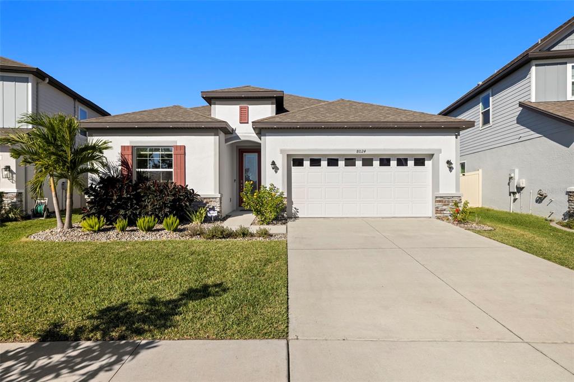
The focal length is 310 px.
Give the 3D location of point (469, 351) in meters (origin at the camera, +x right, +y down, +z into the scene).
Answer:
(1.82, 1.60, 3.05)

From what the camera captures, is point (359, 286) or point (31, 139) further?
point (31, 139)

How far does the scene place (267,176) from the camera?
1112 centimetres

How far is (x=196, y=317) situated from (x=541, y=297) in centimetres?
474

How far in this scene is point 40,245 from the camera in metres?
7.20

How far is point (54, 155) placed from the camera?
8.30 m

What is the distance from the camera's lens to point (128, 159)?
10531 mm

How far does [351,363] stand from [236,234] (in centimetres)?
550

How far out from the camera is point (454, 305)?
13.4 feet

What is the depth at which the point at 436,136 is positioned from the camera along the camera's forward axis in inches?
438

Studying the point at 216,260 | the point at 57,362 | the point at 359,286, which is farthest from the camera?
the point at 216,260

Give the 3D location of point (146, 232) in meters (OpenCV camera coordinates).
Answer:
(-3.86, 1.15, 8.41)

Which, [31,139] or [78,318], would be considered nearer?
[78,318]

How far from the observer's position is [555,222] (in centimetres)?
1076

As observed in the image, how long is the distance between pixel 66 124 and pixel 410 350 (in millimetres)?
9629

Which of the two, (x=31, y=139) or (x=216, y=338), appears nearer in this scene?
(x=216, y=338)

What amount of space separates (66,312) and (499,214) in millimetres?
14507

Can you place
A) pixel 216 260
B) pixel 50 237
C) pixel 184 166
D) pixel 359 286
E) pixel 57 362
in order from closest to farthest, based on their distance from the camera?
pixel 57 362 < pixel 359 286 < pixel 216 260 < pixel 50 237 < pixel 184 166

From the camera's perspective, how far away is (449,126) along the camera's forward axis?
35.9 ft

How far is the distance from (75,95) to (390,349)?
18311 millimetres

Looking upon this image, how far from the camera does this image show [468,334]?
3373 millimetres

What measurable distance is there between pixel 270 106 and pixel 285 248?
299 inches

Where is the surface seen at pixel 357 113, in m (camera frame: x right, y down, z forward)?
(2.73, -3.01, 11.86)
